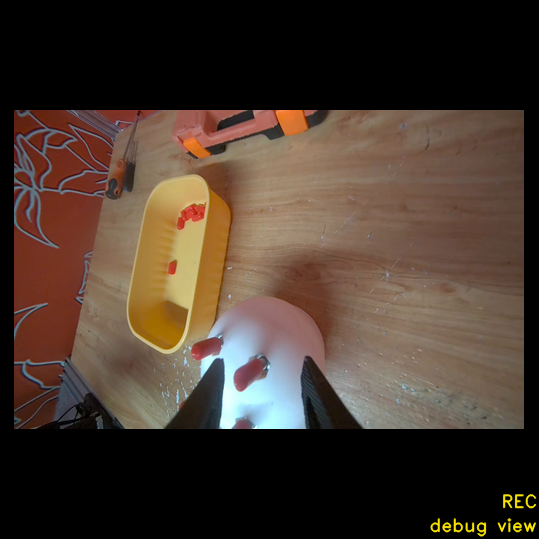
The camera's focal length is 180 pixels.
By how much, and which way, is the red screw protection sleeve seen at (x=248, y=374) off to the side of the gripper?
left 1.0 cm

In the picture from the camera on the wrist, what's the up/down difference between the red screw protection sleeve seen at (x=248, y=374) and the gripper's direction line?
down 1.8 cm

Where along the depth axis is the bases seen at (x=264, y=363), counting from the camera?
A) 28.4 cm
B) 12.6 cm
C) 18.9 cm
B) 12.6 cm

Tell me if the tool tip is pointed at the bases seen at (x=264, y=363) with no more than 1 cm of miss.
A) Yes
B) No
B) No

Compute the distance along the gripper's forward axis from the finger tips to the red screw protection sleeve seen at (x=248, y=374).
0.8 cm

